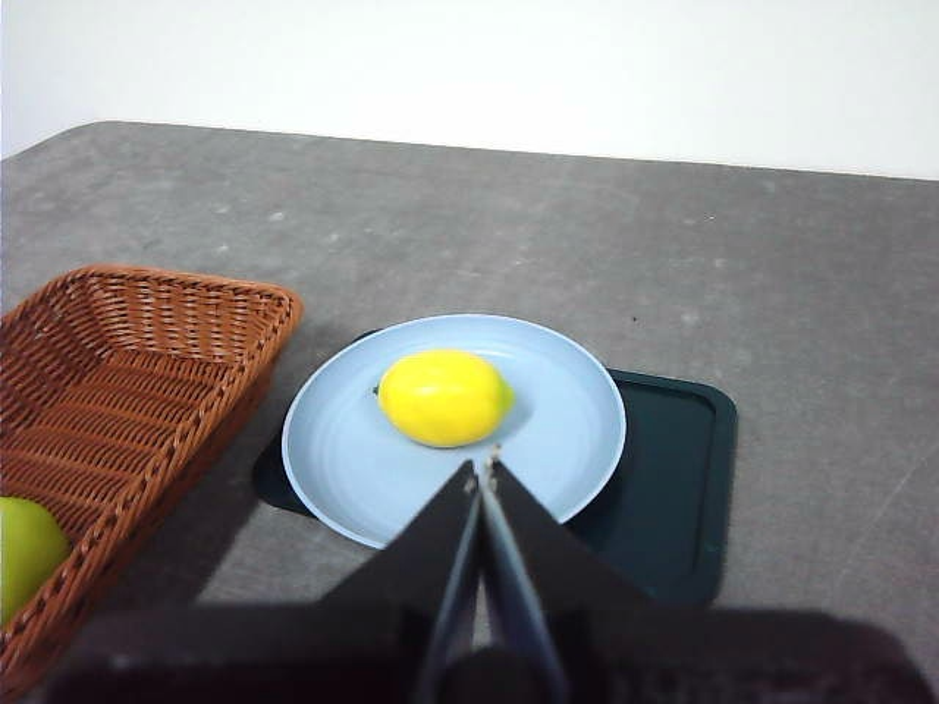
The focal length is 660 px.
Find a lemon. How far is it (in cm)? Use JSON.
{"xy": [445, 396], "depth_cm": 36.2}
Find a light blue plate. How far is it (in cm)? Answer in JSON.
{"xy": [363, 477], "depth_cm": 37.7}
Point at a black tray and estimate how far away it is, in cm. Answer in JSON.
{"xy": [653, 524], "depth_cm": 35.0}
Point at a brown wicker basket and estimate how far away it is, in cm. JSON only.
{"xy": [135, 370], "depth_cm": 46.4}
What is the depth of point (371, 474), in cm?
37.9
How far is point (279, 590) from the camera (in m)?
0.338
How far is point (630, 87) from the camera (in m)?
0.672
